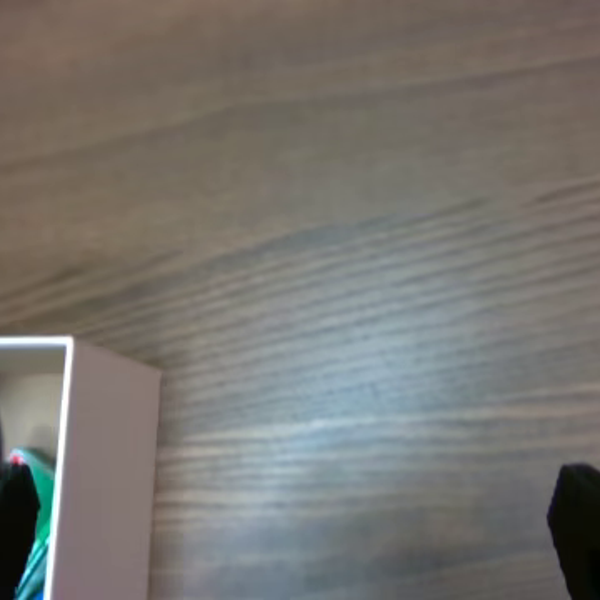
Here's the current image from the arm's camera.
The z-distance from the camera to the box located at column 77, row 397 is 23.7 cm.
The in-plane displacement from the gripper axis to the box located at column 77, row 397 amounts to 9.2 cm to the left and 6.7 cm down.
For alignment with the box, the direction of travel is left.
